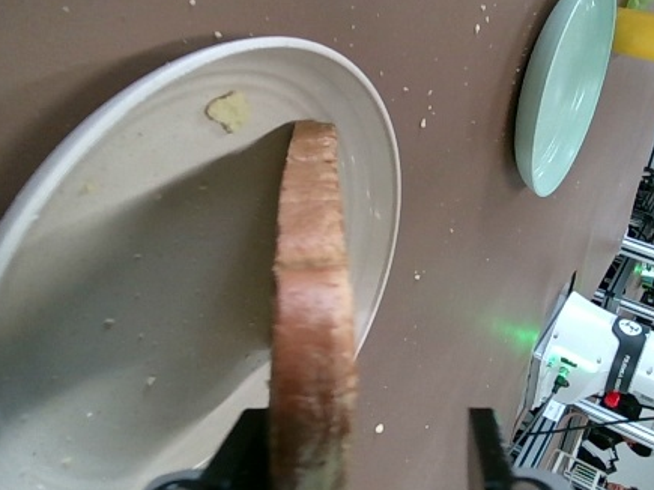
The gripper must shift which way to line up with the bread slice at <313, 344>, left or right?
Left.
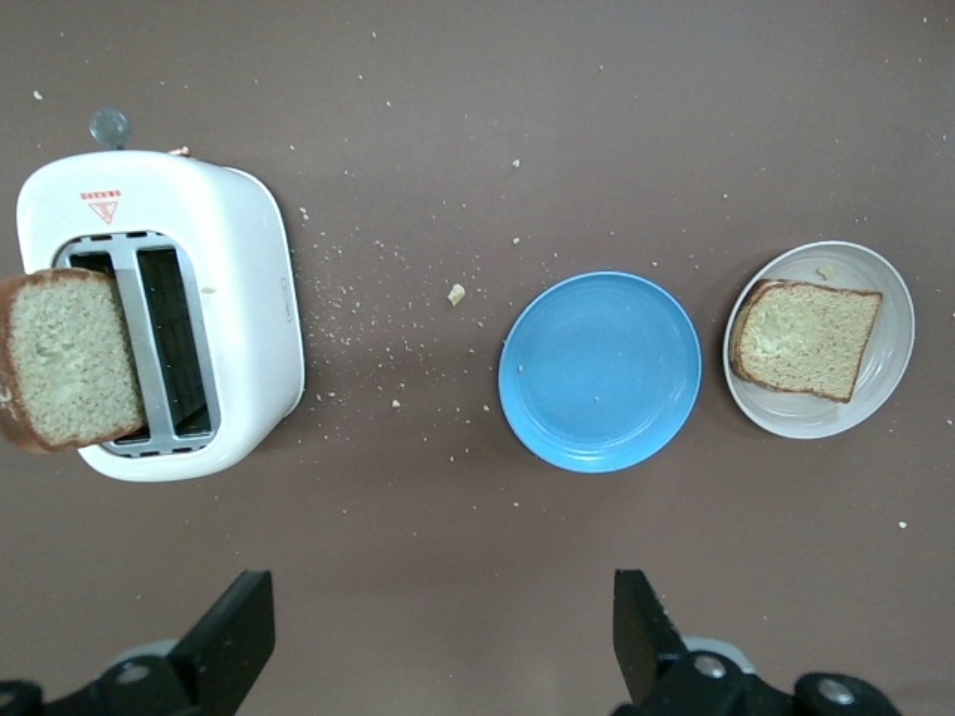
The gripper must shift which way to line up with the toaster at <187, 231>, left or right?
Left.
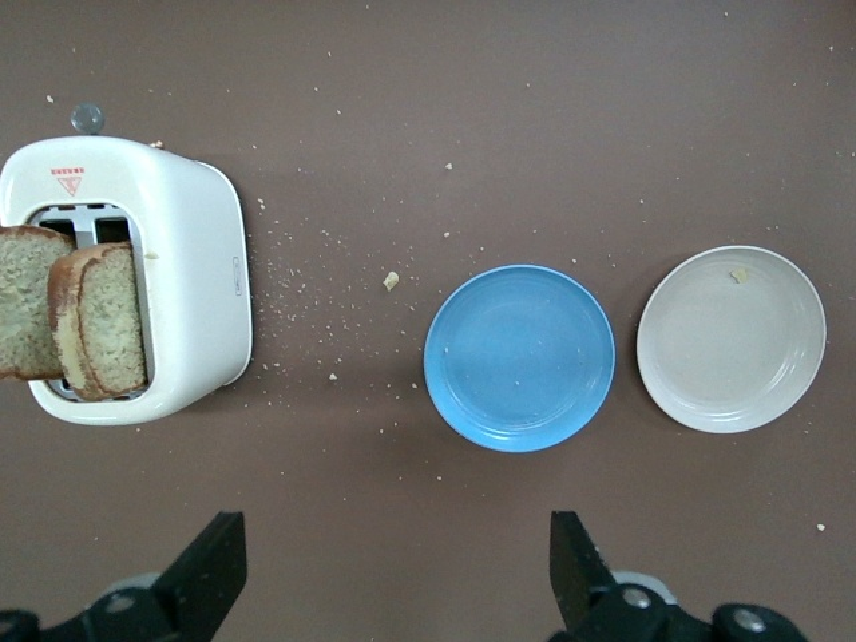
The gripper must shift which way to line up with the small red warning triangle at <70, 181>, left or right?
Left.
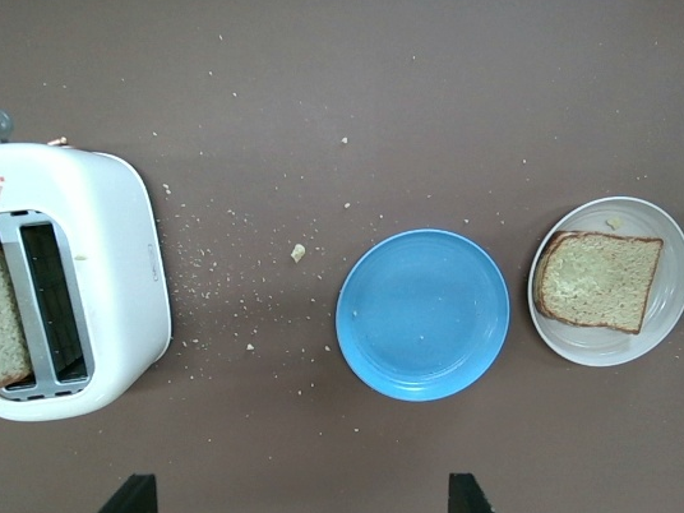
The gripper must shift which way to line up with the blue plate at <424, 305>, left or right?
Right.
